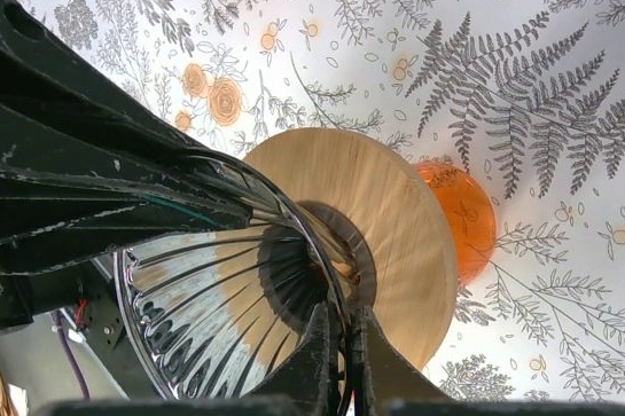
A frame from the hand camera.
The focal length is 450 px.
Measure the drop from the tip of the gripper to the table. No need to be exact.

17 cm.

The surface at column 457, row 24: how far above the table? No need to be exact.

0 cm.

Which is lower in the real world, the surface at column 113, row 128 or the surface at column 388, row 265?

The surface at column 388, row 265.

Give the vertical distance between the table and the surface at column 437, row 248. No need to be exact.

14 cm.

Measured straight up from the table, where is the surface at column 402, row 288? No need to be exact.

14 cm.

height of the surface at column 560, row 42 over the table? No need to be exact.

0 cm.

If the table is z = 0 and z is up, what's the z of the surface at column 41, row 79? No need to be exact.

23 cm.

